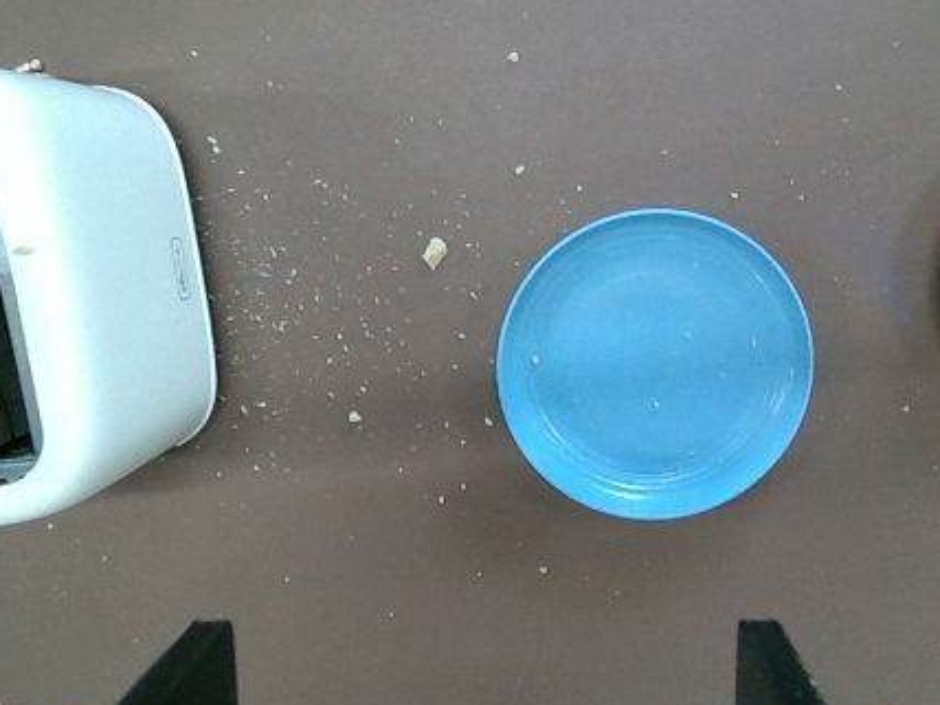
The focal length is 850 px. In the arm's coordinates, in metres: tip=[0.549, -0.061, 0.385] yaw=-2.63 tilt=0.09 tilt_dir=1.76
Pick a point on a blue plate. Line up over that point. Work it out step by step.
Blue plate: pixel (655, 350)
Going straight down, the gripper lands at: (544, 313)
Offset right in the picture ≈ 0.070 m
Offset up in the picture ≈ -0.026 m
Picture right, in the arm's axes = (cos(yaw), sin(yaw)) = (cos(-2.63), sin(-2.63)) = (-0.872, -0.490)
Picture up, in the arm's axes = (-sin(yaw), cos(yaw)) = (0.490, -0.872)
Move = offset right · picture right + offset up · picture up = 0.070 · (-0.872, -0.490) + (-0.026) · (0.490, -0.872) = (-0.074, -0.012) m
Goal = tip + move = (0.549, -0.061) + (-0.074, -0.012) = (0.475, -0.073) m
Distance to move = √((-0.074)² + (-0.012)²) = 0.075 m
Already lined up (within 0.02 m)? 0.075 ≥ 0.02, so no
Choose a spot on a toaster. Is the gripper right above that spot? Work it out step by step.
Toaster: pixel (31, 192)
Going straight down, the gripper lands at: (544, 313)
Offset right in the picture ≈ -0.228 m
Offset up in the picture ≈ 0.083 m
Picture right, in the arm's axes = (cos(yaw), sin(yaw)) = (cos(-2.63), sin(-2.63)) = (-0.872, -0.490)
Picture up, in the arm's axes = (-sin(yaw), cos(yaw)) = (0.490, -0.872)
Move = offset right · picture right + offset up · picture up = -0.228 · (-0.872, -0.490) + 0.083 · (0.490, -0.872) = (0.239, 0.039) m
Goal = tip + move = (0.549, -0.061) + (0.239, 0.039) = (0.788, -0.022) m
Distance to move = √(0.239² + 0.039²) = 0.242 m
Lined up (within 0.02 m)? 0.242 ≥ 0.02, so no
